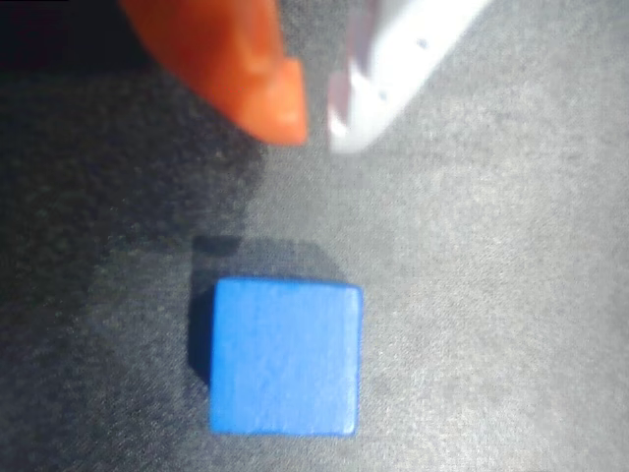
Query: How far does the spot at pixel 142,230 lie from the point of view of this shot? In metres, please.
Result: The camera is 0.15 m from the spot at pixel 142,230.
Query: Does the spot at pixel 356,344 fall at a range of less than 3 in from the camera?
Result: No
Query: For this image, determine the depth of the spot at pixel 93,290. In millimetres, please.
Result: Depth: 151 mm.
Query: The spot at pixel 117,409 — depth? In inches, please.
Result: I'd estimate 6 in.
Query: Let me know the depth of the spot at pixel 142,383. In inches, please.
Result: It's roughly 6 in from the lens.
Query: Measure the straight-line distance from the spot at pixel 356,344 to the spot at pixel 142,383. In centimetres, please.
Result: Just about 6 cm.
